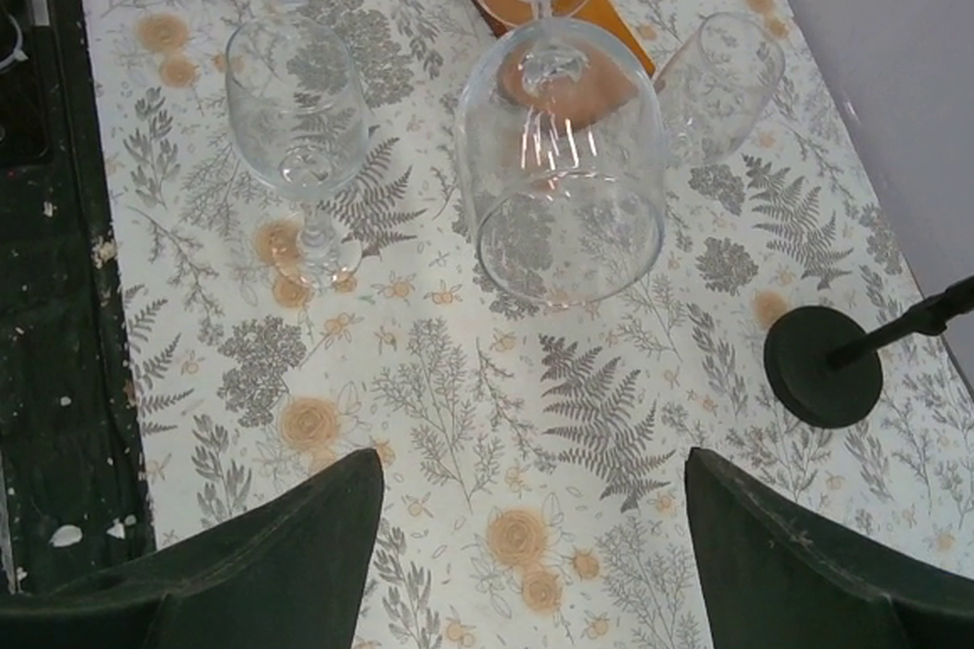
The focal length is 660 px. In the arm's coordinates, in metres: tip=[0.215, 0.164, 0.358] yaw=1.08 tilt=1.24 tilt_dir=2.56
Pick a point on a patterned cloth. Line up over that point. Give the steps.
Patterned cloth: pixel (532, 641)
Spot straight below the gripper: (413, 574)
Error right in the picture ≈ 0.086 m
Error up in the picture ≈ -0.044 m
Picture right, in the arm's axes = (cos(yaw), sin(yaw)) = (cos(1.08), sin(1.08)) = (0.471, 0.882)
Picture up, in the arm's axes = (-sin(yaw), cos(yaw)) = (-0.882, 0.471)
Move = error right × picture right + error up × picture up = 0.086 × (0.471, 0.882) + (-0.044) × (-0.882, 0.471) = (0.079, 0.055) m
Goal = tip + move = (0.215, 0.164) + (0.079, 0.055) = (0.294, 0.219) m
Length of the move = √(0.079² + 0.055²) = 0.096 m
Lined up already (within 0.02 m)? 0.096 ≥ 0.02, so no
